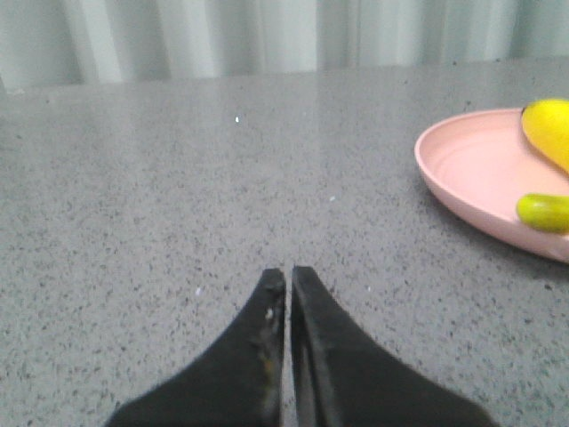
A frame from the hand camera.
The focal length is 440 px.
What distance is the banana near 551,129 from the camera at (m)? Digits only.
0.320
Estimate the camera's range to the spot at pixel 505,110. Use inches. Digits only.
14.6
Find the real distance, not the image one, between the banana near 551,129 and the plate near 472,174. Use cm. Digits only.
6.4
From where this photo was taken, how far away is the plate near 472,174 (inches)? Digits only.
12.7
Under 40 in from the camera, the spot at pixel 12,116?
Yes.
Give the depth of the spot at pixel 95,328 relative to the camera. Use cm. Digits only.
21.1
